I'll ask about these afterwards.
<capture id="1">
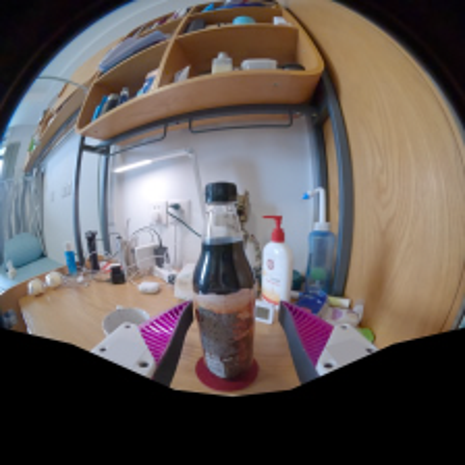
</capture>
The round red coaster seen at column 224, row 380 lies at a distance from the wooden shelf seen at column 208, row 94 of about 59.3 cm.
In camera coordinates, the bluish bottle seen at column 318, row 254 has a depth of 38.2 cm.
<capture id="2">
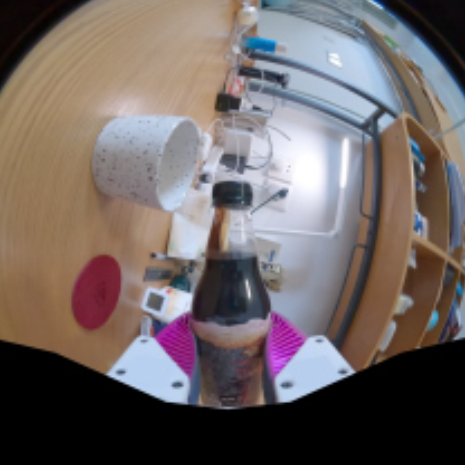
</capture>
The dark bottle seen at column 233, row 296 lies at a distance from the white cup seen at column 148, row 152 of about 10.3 cm.
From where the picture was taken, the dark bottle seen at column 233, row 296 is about 9.7 cm away.
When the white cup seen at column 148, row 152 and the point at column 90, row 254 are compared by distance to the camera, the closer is the white cup seen at column 148, row 152.
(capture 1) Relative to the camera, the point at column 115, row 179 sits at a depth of 67.2 cm.
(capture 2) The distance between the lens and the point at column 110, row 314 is 19.0 cm.
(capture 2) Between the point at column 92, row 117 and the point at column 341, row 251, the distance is 69.5 cm.
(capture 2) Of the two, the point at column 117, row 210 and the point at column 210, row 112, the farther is the point at column 210, row 112.
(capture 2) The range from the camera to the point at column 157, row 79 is 15.7 cm.
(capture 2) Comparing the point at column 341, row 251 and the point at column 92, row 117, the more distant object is the point at column 341, row 251.
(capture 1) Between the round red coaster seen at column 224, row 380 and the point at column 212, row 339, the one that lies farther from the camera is the round red coaster seen at column 224, row 380.
